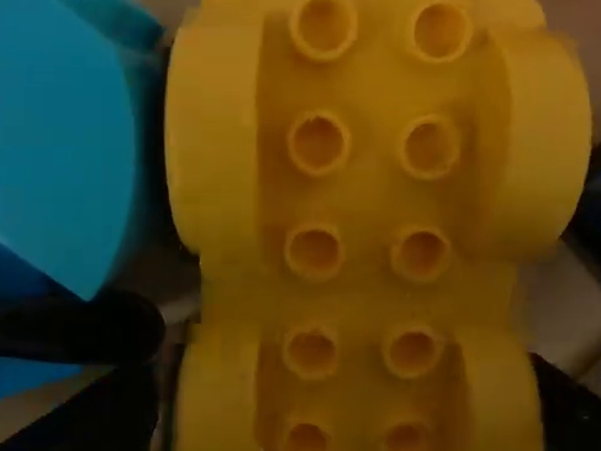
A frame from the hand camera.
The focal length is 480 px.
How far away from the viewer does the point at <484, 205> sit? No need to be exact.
67 mm.
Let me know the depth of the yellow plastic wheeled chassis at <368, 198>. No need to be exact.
70 mm.
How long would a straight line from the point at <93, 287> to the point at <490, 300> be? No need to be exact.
58 mm.
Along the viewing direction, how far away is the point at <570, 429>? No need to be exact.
68 mm.
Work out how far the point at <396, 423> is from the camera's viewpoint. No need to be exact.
76 mm.
